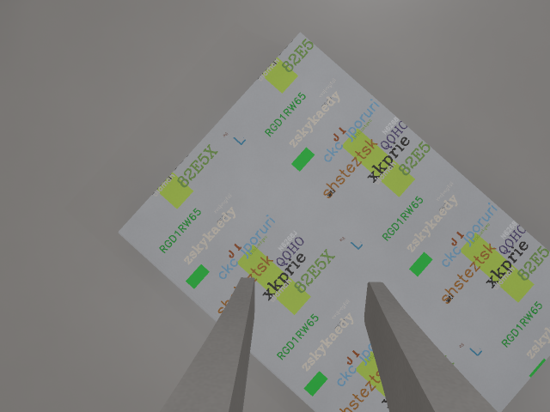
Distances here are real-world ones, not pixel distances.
The distance of point [427, 80] from point [161, 246] is about 185 mm.
The book located at [340, 225] sits 219 mm from the camera.
The range from the camera to point [161, 246] is 218 mm.
